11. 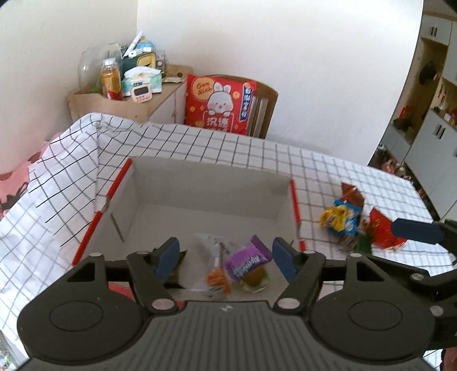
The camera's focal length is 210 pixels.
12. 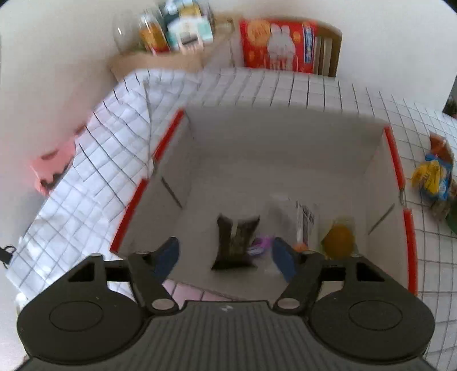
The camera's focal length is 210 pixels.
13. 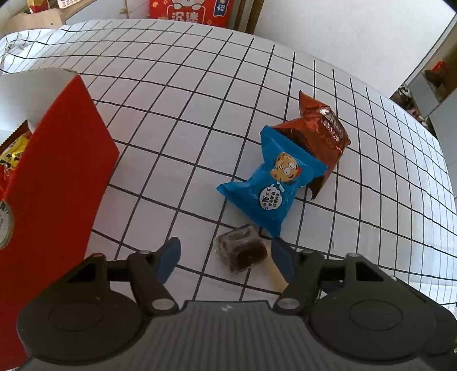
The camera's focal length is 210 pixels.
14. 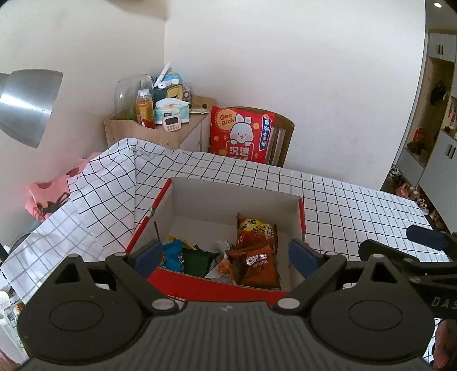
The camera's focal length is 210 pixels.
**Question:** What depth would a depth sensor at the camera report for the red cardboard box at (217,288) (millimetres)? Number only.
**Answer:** 260

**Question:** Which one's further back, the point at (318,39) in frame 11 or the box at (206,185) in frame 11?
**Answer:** point at (318,39) in frame 11

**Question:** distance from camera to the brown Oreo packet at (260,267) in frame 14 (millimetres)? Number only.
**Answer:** 329

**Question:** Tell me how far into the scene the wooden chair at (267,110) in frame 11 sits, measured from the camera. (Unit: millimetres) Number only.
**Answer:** 1073

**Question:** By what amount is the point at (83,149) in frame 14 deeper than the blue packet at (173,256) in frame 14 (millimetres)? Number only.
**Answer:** 327

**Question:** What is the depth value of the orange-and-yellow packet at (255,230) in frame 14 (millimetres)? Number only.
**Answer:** 398

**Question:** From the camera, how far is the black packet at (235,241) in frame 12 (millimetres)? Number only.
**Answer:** 244

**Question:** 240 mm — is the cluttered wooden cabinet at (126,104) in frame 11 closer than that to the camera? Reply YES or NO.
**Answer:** NO

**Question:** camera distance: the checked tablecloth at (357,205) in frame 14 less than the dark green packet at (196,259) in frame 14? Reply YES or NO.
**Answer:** NO

